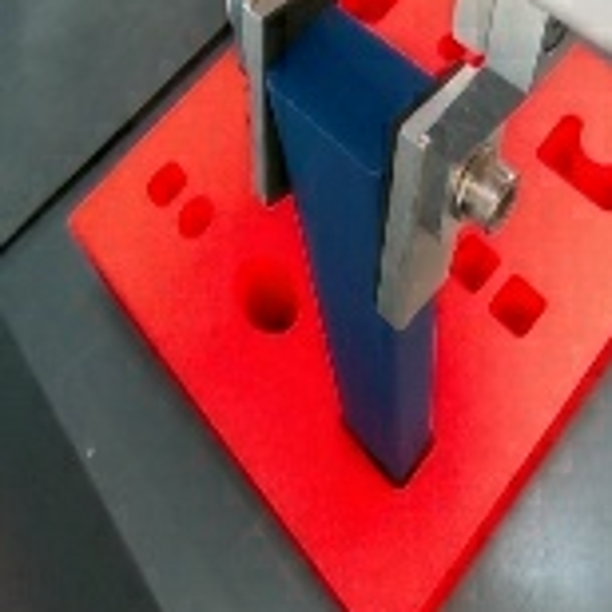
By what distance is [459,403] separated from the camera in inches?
9.95

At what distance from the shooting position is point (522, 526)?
0.908 feet

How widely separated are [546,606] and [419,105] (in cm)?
20.8

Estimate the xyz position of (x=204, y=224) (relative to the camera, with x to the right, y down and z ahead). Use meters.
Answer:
(-0.052, -0.031, 0.324)

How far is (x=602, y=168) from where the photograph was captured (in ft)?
0.94

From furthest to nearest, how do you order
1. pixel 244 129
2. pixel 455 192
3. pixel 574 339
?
pixel 244 129 → pixel 574 339 → pixel 455 192

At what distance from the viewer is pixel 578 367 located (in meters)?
0.25

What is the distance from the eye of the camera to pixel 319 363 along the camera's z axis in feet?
0.88

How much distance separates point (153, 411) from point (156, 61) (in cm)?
18.2

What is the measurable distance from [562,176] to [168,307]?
201mm

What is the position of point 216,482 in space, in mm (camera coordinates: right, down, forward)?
(-45, 66, 308)

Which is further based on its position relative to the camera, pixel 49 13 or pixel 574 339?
pixel 49 13

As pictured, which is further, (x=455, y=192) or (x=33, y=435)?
(x=33, y=435)

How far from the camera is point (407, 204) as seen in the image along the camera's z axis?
11.9cm

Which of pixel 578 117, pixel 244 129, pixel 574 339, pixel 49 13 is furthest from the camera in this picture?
pixel 49 13

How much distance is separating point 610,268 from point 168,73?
285 millimetres

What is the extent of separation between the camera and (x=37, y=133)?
38.7cm

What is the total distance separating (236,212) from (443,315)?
0.11m

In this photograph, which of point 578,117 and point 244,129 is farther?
point 244,129

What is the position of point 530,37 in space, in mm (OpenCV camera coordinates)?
(36, -32, 102)

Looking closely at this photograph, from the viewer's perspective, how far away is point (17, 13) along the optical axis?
0.38m

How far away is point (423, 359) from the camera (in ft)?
0.61

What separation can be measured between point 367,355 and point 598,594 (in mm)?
155
